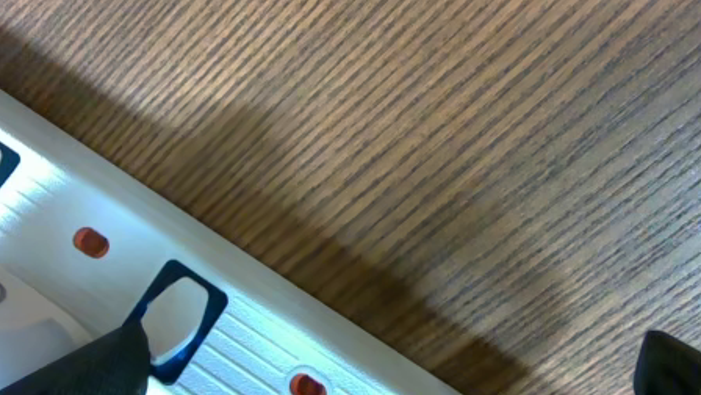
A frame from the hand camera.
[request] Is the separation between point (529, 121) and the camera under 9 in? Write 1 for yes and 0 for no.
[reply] 1
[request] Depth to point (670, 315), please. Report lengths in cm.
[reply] 10.8 cm
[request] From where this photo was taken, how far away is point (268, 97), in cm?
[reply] 12.0 cm
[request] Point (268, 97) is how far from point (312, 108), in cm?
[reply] 1.1 cm
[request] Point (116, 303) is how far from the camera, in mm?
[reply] 108 mm
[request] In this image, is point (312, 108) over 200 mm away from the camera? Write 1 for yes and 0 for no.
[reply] 0
